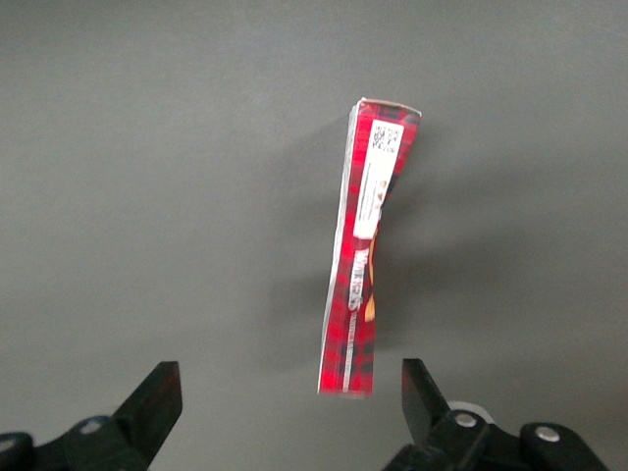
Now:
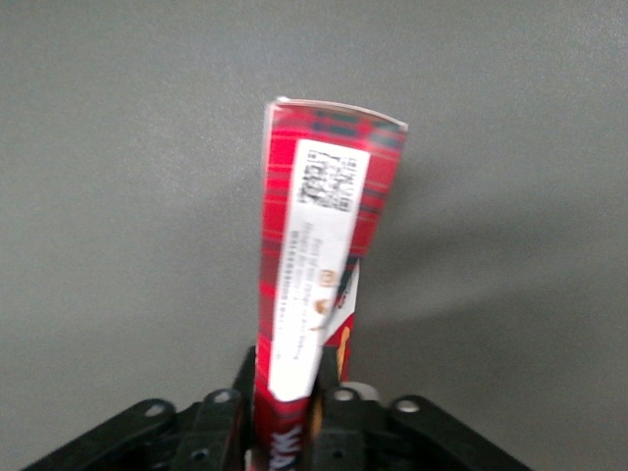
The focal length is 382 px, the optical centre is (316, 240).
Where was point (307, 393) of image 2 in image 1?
[371, 237]
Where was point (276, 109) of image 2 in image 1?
[361, 104]
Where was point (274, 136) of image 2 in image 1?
[360, 118]
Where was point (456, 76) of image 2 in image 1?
[451, 70]
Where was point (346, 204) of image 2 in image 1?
[393, 150]
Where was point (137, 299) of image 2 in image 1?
[243, 210]
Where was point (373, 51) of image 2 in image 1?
[399, 53]
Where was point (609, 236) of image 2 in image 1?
[538, 174]
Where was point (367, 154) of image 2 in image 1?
[403, 127]
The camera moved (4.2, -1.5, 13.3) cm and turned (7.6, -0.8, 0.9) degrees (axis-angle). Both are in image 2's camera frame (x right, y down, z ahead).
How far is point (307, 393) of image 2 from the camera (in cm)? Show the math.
Same point in image 1: (371, 237)
Lens distortion: small
With the camera's turn undone = (371, 237) rotated by (-7.6, 0.8, -0.9) degrees = (377, 287)
Disparity in y = 287 − 393 = -106 px
Pixels from centre = 287 − 240 = 47 px
Depth = (focal length × move down − pixels from centre × move ahead) ÷ disparity = (382 × (-1.5) − 47 × 13.3) ÷ (-106) = (-573 − 625.1) ÷ (-106) = -1198.1 ÷ (-106) = 11.3 cm
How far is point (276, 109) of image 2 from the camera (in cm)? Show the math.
Same point in image 1: (361, 104)
Lens distortion: small
With the camera's turn undone = (361, 104) rotated by (-7.6, 0.8, -0.9) degrees = (363, 158)
Disparity in x = 363 − 276 = 87 px
Pixels from centre = 363 − 316 = 47 px
Depth = (focal length × move right − pixels from centre × move ahead) ÷ disparity = (382 × 4.2 − 47 × 13.3) ÷ 87 = (1604.4 − 625.1) ÷ 87 = 979.3 ÷ 87 = 11.3 cm
